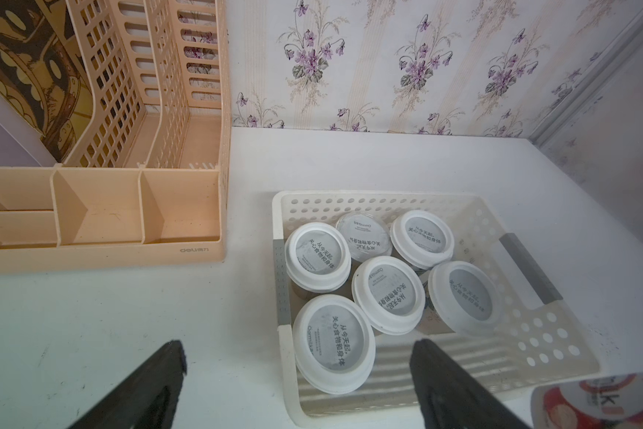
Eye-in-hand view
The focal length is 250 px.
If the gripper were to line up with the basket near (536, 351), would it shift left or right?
right
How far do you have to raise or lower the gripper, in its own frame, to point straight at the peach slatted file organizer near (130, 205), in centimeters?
4.2 centimeters down
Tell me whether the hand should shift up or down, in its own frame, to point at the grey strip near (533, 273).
down
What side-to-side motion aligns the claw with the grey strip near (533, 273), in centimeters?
26.1 centimeters to the right
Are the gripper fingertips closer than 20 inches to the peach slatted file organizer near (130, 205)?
yes
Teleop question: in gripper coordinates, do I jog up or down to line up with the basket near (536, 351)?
down
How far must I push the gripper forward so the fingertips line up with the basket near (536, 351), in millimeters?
approx. 114 millimeters
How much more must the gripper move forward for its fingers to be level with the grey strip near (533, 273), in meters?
approx. 0.154 meters
